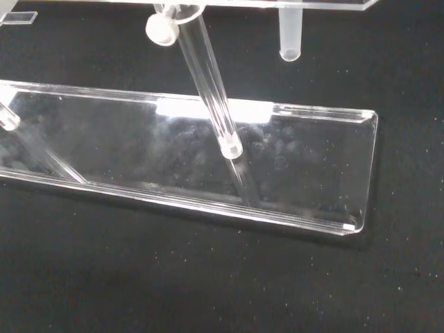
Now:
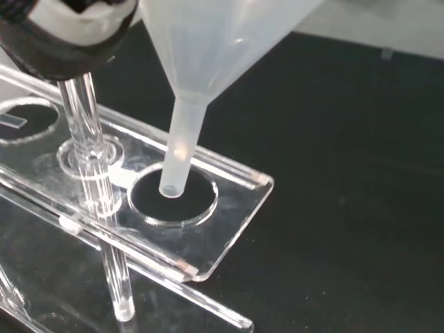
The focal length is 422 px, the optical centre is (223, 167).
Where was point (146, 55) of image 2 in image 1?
out of view
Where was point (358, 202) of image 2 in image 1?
out of view
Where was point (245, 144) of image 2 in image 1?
out of view
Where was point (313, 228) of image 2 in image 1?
[422, 31]
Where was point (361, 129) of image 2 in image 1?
out of view
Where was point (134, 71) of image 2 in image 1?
out of view
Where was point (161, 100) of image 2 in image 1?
out of view
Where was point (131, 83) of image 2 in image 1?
out of view
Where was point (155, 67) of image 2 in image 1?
out of view
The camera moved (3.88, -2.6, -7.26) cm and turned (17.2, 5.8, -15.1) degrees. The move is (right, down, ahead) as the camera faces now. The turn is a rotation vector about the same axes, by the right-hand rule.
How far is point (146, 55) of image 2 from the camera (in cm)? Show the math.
In image 1: out of view, so can't triangulate
Depth ≈ 72.4 cm
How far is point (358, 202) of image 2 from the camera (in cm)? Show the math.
In image 1: out of view, so can't triangulate
Depth ≈ 47.8 cm
